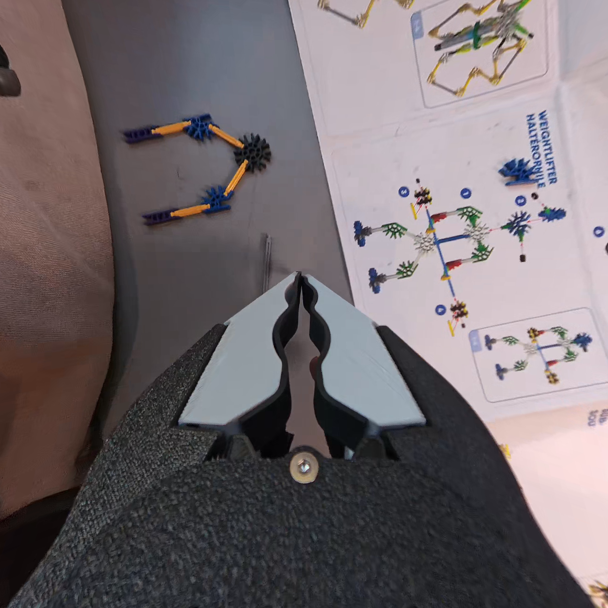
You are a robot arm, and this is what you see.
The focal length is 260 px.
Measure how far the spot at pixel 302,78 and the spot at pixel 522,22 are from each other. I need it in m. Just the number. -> 0.136
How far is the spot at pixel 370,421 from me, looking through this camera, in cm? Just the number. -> 6.4
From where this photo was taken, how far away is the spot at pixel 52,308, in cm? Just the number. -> 12.5
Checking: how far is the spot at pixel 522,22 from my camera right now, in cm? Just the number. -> 15.4
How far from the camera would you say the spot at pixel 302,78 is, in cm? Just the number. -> 15.9
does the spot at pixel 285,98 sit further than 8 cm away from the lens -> yes
